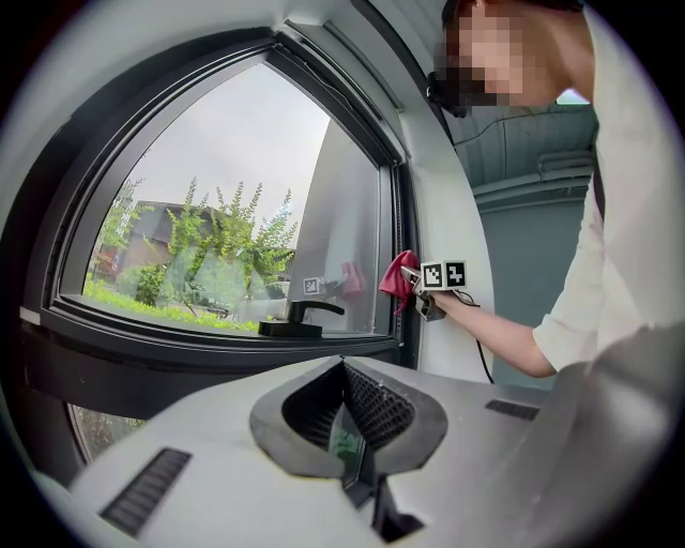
Q: What's the camera depth reading for the spot at pixel x=355, y=287? In metres, please.
A: 0.530m
Q: The spot at pixel x=430, y=347 is how far from the camera? In metres, please.
A: 0.440m
Q: Quick one: depth of the spot at pixel x=394, y=133? In metres, please.
A: 0.530m
Q: Tell me how far into the scene the spot at pixel x=398, y=150 sits, measured from the camera. In metres, please.
A: 0.594m
Q: How far is the spot at pixel x=470, y=166 to the spot at pixel x=301, y=254? In metres, please.
A: 1.968m
Q: Need depth of the spot at pixel x=252, y=189 from the camera. In metres, please.
A: 0.277m
Q: distance camera the spot at pixel x=470, y=166
In metres, please.
A: 1.200m
Q: What distance is there between the spot at pixel x=398, y=150 and the spot at pixel x=252, y=189? In metres, please.
A: 0.669m
